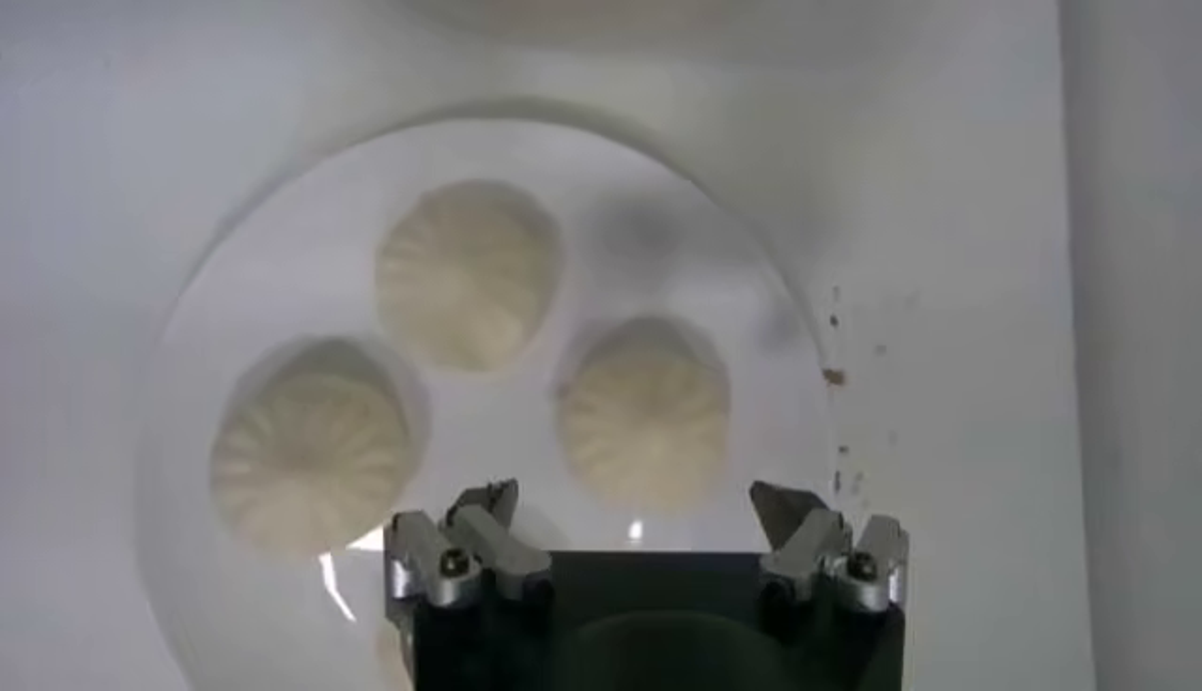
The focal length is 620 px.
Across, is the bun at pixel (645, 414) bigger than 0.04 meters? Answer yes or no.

Yes.

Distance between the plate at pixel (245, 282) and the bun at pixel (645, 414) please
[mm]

Around 195 millimeters.

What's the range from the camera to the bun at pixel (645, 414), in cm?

Around 30.9 centimeters.

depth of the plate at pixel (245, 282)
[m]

Around 0.273 meters.

